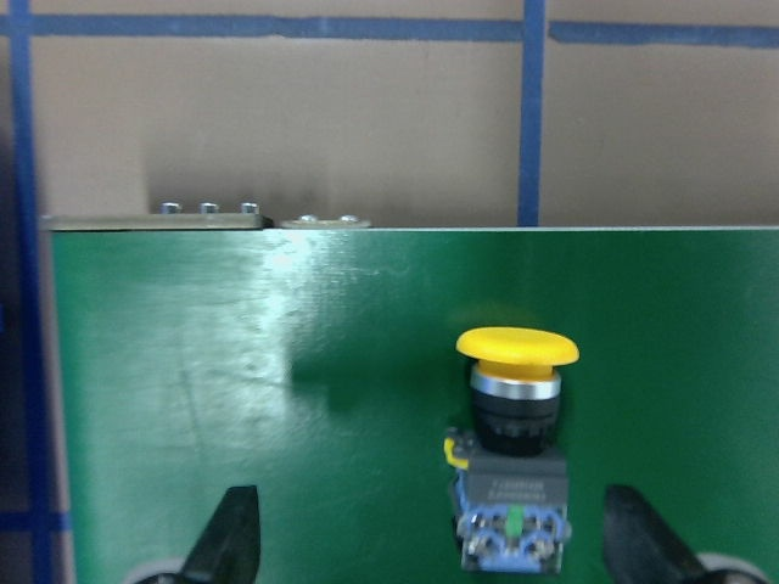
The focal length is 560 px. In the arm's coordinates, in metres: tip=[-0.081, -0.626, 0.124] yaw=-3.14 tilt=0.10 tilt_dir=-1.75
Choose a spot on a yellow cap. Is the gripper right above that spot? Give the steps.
Yellow cap: pixel (509, 353)
Going straight down, the gripper lands at: (424, 446)
Gap right in the image ≈ 0.029 m
Gap up in the image ≈ 0.036 m
Image right, in the arm's axes = (cos(yaw), sin(yaw)) = (cos(-3.14), sin(-3.14)) = (-1.000, -0.002)
Image up, in the arm's axes = (-sin(yaw), cos(yaw)) = (0.002, -1.000)
Move = gap right · image right + gap up · image up = 0.029 · (-1.000, -0.002) + 0.036 · (0.002, -1.000) = (-0.029, -0.036) m
Target = tip + move = (-0.081, -0.626) + (-0.029, -0.036) = (-0.110, -0.662) m
Length of the move = √((-0.029)² + (-0.036)²) = 0.046 m
Lined up (within 0.02 m)? 0.046 ≥ 0.02, so no
